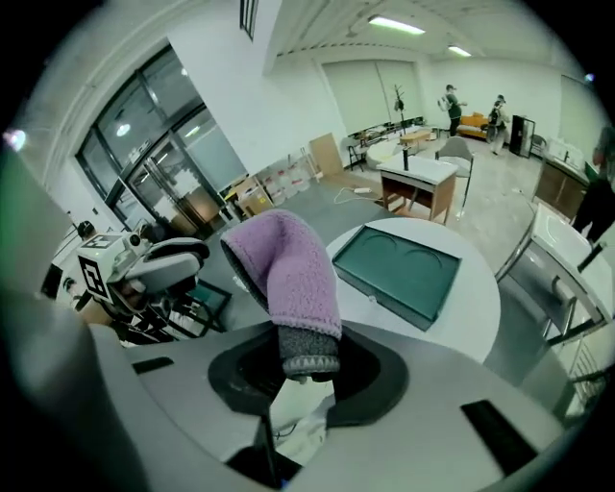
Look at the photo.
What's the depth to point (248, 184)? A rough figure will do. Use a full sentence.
In this image, the depth of point (248, 184) is roughly 2.5 m.

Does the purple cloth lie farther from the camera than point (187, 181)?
Nope.

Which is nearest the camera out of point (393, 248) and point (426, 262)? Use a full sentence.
Comparing point (393, 248) and point (426, 262), the smaller distance from the camera belongs to point (426, 262).

